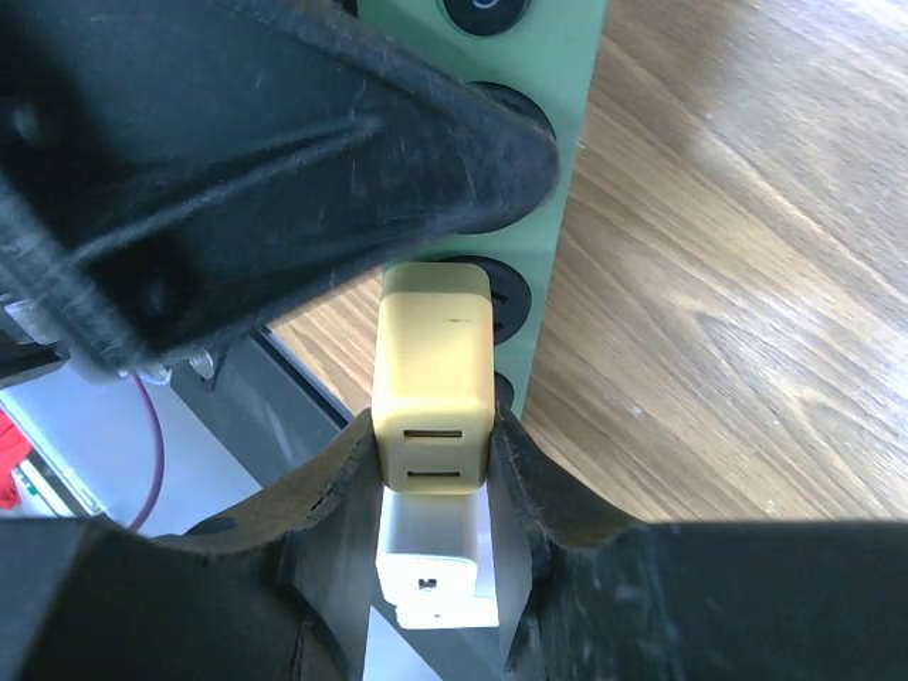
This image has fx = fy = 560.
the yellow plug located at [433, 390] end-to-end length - 5.7 cm
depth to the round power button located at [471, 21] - 9.9 cm
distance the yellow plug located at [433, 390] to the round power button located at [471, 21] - 7.1 cm
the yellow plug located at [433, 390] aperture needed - 2.6 cm
